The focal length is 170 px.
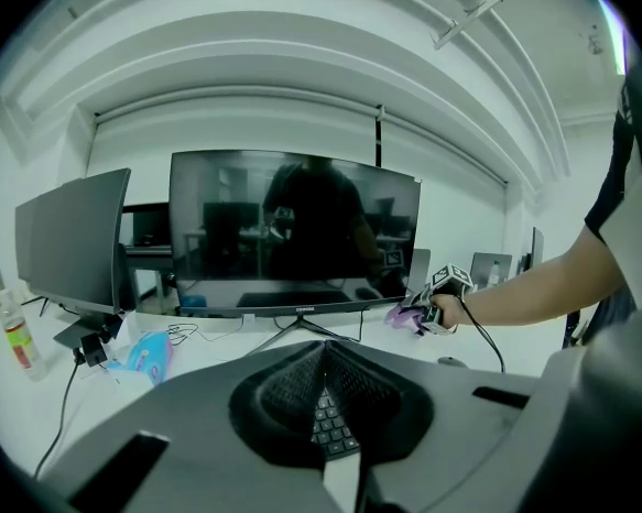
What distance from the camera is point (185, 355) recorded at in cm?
32.1

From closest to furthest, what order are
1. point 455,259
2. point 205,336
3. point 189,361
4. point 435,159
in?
1. point 189,361
2. point 205,336
3. point 435,159
4. point 455,259

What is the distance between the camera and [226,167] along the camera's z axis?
0.305 m

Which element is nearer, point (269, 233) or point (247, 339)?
point (269, 233)

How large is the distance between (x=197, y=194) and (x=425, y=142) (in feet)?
4.286

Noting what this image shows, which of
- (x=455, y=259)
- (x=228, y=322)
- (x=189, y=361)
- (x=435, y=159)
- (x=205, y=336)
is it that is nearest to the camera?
(x=189, y=361)

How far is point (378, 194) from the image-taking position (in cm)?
39.9

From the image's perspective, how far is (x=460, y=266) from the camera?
1.127 metres

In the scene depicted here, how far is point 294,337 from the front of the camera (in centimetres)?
45.4

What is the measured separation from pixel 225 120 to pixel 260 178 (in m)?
0.679

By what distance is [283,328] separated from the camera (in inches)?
19.30

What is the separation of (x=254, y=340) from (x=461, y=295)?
0.544m

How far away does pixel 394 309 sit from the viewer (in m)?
0.519

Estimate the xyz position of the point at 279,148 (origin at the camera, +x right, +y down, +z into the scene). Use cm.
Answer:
(-20.2, -52.4, 71.3)

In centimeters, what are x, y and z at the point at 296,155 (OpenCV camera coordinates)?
(-5.4, -22.3, 33.6)

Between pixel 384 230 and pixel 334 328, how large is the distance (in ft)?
1.113

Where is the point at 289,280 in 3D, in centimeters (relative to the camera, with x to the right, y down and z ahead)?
(-7.5, 5.6, 38.5)

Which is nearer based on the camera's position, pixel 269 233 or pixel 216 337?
pixel 269 233

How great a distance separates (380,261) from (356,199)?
17.7cm

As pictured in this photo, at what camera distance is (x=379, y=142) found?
0.823 m

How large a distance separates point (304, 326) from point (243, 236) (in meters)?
0.329

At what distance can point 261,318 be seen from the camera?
0.542 meters
